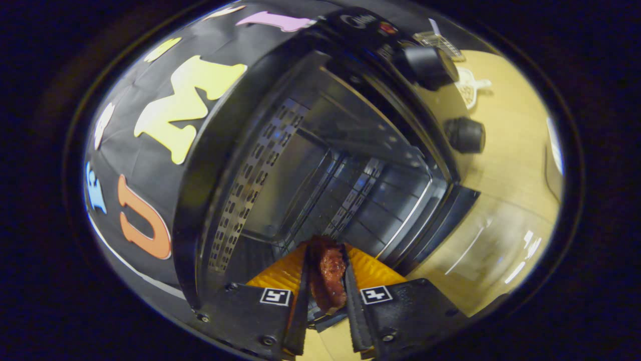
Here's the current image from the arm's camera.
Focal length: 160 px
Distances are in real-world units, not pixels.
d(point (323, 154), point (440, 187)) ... 0.208 m
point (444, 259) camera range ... 0.107 m
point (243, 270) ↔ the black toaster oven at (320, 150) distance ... 0.261 m
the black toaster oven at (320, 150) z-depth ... 0.281 m
